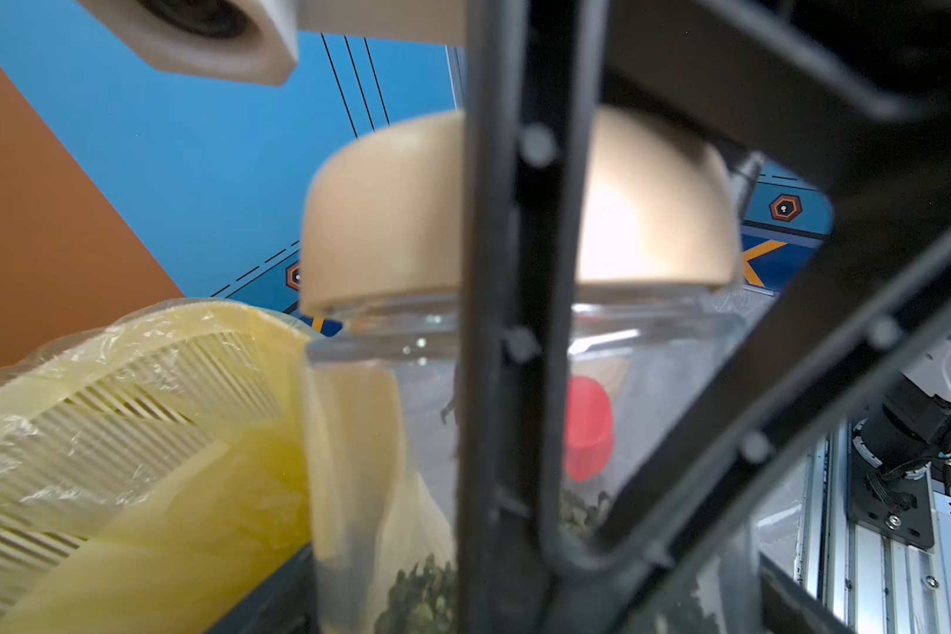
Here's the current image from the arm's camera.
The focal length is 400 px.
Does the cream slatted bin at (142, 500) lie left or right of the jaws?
left
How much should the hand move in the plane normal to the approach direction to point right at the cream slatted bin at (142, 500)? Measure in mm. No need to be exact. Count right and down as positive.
[-253, 119]
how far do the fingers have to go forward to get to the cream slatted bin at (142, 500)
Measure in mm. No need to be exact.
123
